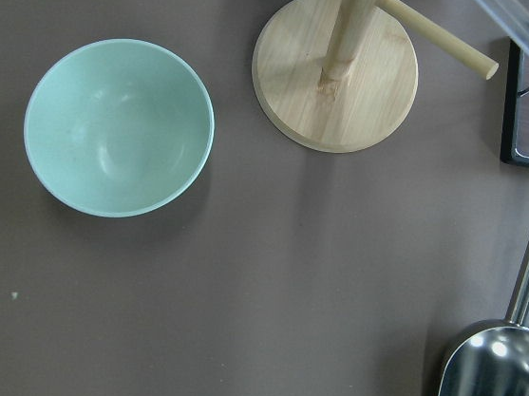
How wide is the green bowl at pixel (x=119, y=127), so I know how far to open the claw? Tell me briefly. About 0.134m, judging by the image.
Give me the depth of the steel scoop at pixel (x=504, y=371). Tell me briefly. Roughly 0.347m from the viewpoint.
